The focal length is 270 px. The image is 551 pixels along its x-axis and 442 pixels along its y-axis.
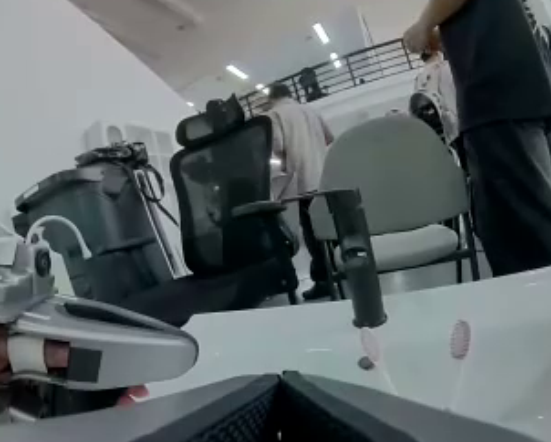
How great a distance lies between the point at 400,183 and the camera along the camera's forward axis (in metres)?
0.618

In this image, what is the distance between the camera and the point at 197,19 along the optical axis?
5.230 m

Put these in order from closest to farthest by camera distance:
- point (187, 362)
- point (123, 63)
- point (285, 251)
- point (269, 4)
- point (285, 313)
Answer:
1. point (187, 362)
2. point (285, 313)
3. point (285, 251)
4. point (123, 63)
5. point (269, 4)

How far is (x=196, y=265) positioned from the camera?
1.158 meters

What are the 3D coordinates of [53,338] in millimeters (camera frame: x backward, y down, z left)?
(-106, 56, 108)

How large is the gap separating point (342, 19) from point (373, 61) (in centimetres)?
115.6

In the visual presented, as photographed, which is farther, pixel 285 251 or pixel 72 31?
pixel 72 31

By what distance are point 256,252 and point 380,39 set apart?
19.651ft

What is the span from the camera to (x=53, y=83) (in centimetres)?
199.0

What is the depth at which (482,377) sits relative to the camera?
23.1 centimetres

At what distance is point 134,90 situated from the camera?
292.6 centimetres

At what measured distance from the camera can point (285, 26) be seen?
5.239m

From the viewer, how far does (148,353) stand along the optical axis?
0.124 metres

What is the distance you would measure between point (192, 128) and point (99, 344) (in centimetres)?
119.6

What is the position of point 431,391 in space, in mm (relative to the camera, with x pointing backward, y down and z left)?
(-254, 192, -177)

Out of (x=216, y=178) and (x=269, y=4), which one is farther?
(x=269, y=4)

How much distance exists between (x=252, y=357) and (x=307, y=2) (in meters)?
6.652
